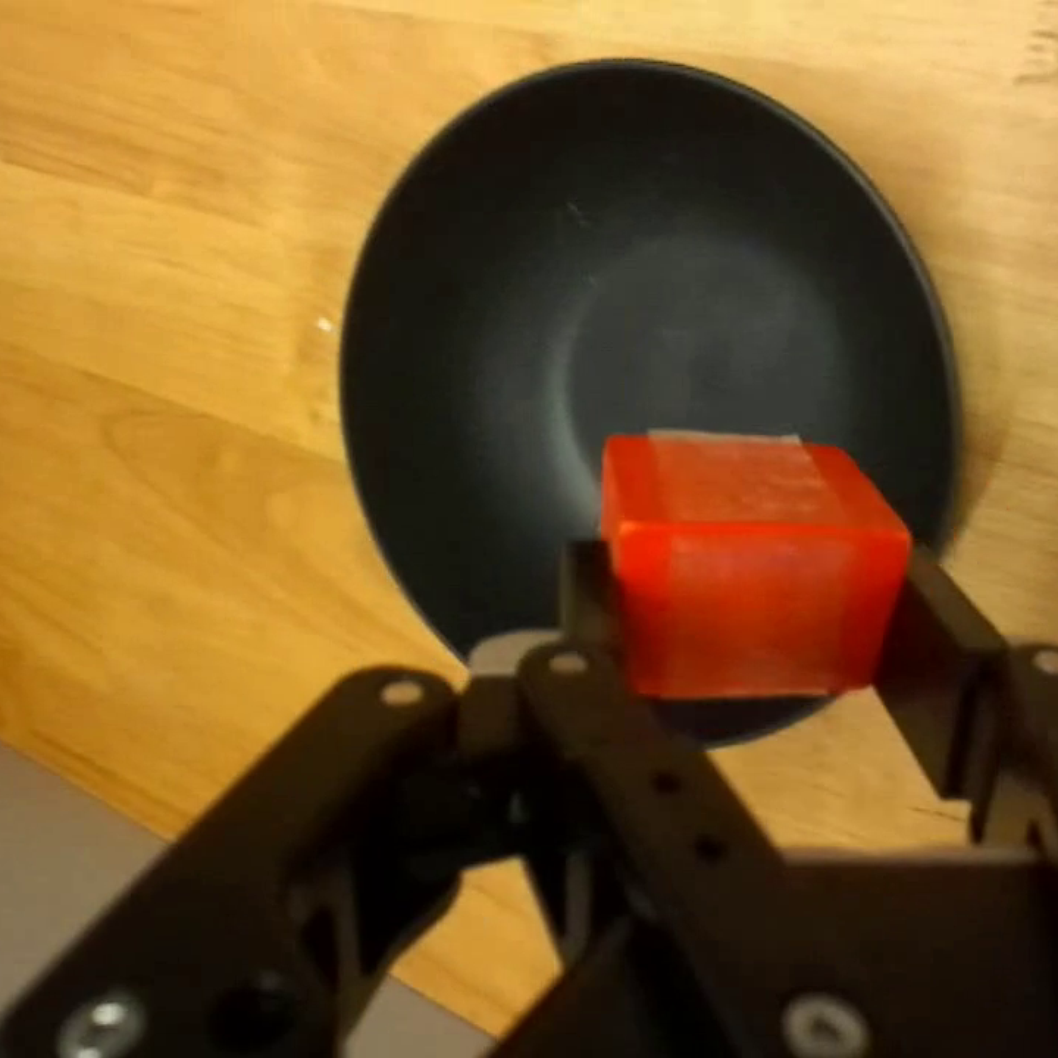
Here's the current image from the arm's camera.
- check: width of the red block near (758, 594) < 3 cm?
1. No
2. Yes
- 1. No
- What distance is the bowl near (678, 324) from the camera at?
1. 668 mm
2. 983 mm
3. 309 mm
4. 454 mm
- 3. 309 mm
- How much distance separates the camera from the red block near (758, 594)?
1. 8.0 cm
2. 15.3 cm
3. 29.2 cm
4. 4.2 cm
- 2. 15.3 cm
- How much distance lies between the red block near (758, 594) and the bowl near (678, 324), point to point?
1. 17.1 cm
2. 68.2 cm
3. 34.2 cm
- 1. 17.1 cm
